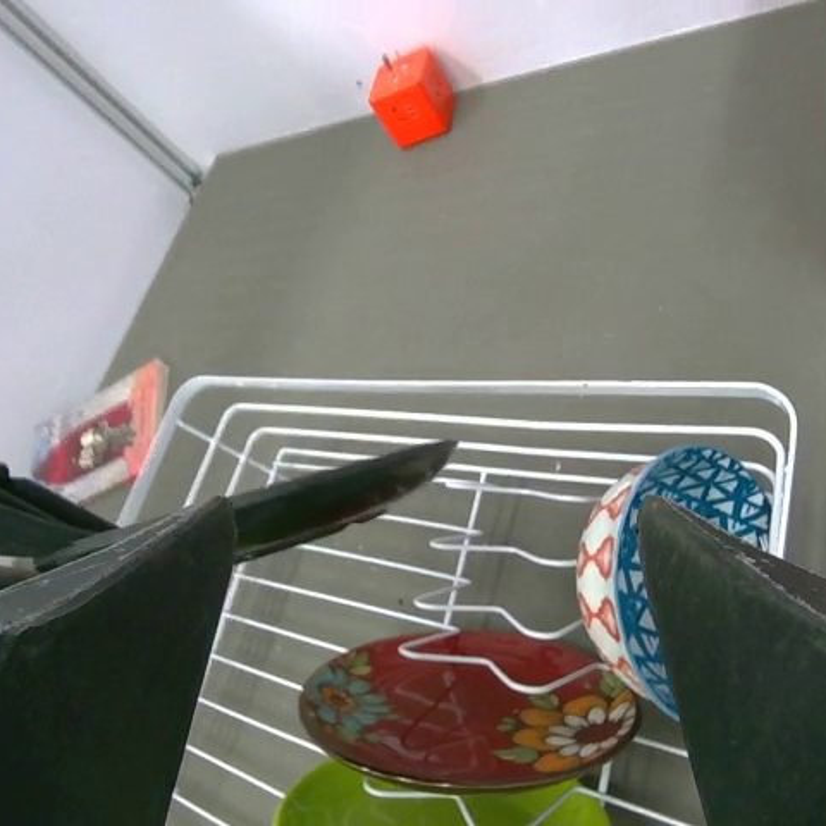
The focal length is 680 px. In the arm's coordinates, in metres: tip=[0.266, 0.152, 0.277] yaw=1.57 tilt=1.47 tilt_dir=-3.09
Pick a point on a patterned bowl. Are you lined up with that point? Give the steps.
Patterned bowl: at (702, 491)
Going straight down, the gripper lands at: (619, 655)
Offset right in the picture ≈ 0.039 m
Offset up in the picture ≈ 0.077 m
Picture right, in the arm's axes = (cos(yaw), sin(yaw)) = (cos(1.57), sin(1.57)) = (0.001, 1.000)
Picture up, in the arm's axes = (-sin(yaw), cos(yaw)) = (-1.000, 0.001)
Move = offset right × picture right + offset up × picture up = 0.039 × (0.001, 1.000) + 0.077 × (-1.000, 0.001) = (-0.077, 0.039) m
New position = tip + move = (0.266, 0.152) + (-0.077, 0.039) = (0.189, 0.191) m
Length of the move = √((-0.077)² + 0.039²) = 0.086 m
Lined up (within 0.02 m)? 0.086 ≥ 0.02, so no
